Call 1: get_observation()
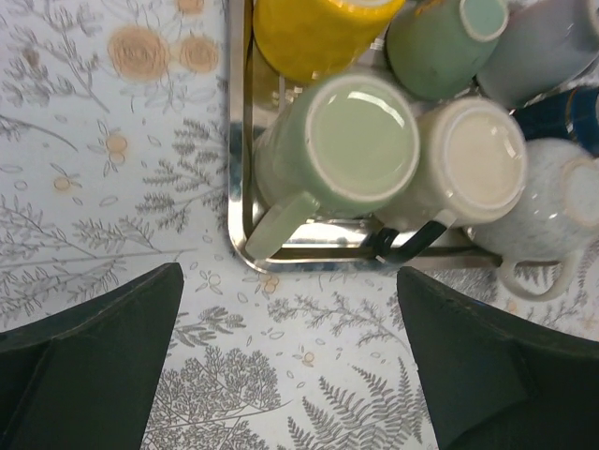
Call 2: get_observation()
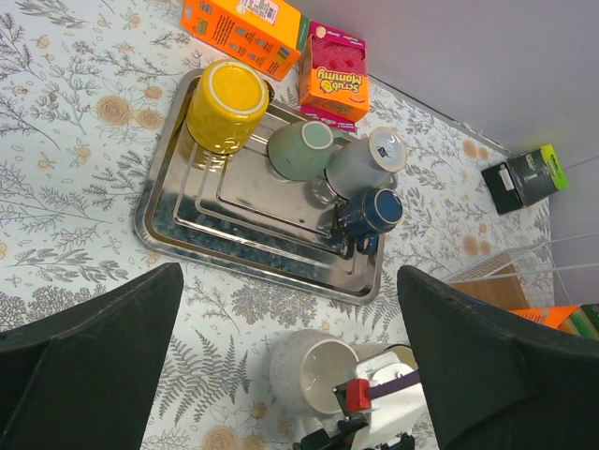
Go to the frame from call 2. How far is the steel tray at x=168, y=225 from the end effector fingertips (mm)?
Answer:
325
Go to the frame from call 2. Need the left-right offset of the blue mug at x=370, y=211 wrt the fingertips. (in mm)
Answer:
right by 103
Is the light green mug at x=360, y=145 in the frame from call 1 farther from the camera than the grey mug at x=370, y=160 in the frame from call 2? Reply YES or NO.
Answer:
NO
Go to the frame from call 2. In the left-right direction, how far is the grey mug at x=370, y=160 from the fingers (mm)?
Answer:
right by 105
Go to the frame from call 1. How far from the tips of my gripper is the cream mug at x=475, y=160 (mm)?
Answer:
159
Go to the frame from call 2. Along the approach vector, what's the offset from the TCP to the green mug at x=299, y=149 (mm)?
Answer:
310
